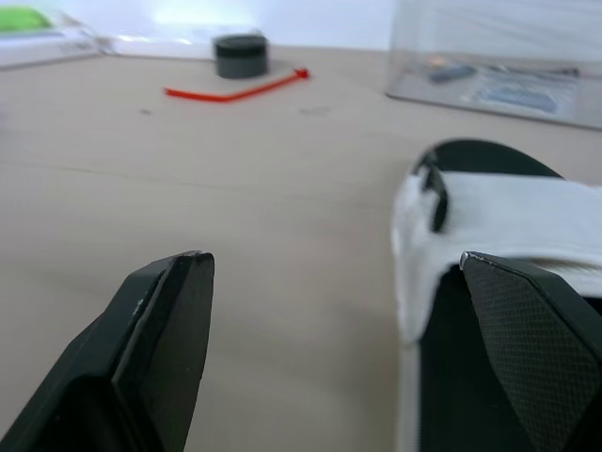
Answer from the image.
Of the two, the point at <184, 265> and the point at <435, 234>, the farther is the point at <435, 234>.
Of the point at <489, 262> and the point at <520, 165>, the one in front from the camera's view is the point at <489, 262>.
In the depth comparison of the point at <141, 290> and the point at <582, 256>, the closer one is the point at <141, 290>.
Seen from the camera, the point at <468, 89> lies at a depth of 397 mm.
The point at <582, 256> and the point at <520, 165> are 97 mm apart.
